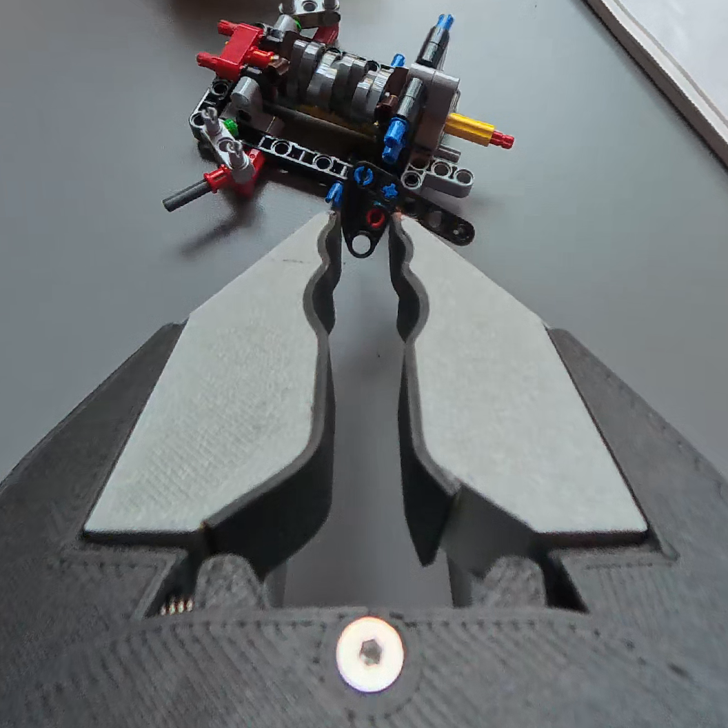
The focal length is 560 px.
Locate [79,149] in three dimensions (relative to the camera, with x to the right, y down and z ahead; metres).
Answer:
(-0.107, -0.082, 0.198)

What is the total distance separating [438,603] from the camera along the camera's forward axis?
162 mm

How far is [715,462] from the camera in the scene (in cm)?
17.1

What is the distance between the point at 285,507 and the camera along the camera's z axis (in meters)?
0.07

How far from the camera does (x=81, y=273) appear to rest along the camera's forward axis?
0.607 ft

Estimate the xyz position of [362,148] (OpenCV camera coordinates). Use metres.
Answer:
(-0.001, -0.081, 0.193)

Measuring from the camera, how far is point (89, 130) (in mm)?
200

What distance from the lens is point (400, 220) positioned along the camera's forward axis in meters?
0.12

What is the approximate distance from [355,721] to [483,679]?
0.038ft

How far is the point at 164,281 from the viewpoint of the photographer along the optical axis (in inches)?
7.27

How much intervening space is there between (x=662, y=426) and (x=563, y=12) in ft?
0.71

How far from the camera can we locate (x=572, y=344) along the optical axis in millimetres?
93

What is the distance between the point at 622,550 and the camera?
67 millimetres

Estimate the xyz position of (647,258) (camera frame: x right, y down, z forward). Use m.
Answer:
(0.098, -0.038, 0.188)

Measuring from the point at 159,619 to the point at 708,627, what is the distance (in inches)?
2.12
